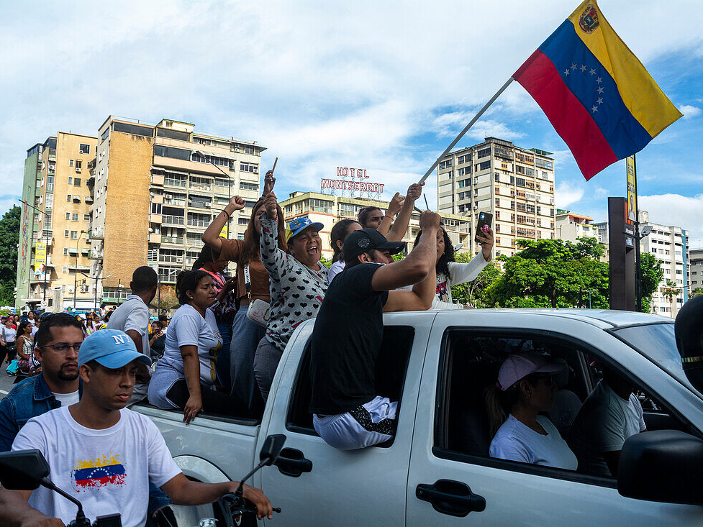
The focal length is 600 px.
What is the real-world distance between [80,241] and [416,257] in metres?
78.3

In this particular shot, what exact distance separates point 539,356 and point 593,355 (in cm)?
53

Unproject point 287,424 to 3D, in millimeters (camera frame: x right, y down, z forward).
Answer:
(-299, 753, 2799)

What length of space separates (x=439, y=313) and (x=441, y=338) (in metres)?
0.15

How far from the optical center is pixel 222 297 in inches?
187

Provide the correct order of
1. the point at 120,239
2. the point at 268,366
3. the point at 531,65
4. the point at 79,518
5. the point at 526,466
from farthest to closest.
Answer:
the point at 120,239 > the point at 531,65 > the point at 268,366 > the point at 526,466 > the point at 79,518

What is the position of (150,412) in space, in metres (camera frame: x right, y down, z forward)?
(-1.18, 0.88, 3.54)

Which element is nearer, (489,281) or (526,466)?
(526,466)

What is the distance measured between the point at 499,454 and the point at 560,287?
173ft

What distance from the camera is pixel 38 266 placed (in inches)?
2396

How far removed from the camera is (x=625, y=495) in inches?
67.6

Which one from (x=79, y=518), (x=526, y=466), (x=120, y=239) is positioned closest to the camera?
(x=79, y=518)

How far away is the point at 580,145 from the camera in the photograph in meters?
5.20

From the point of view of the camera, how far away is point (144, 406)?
3680mm

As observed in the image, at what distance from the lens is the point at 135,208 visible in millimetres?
67972

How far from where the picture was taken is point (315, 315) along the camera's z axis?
12.1 ft

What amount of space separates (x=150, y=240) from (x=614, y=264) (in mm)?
66626

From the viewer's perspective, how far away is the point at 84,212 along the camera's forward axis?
247 feet

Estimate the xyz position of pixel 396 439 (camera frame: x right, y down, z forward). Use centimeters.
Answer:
(18, 71, 241)

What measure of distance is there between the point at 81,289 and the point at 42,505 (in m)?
74.4

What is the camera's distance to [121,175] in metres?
67.2

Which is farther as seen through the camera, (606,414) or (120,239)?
(120,239)

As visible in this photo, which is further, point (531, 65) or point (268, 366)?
point (531, 65)
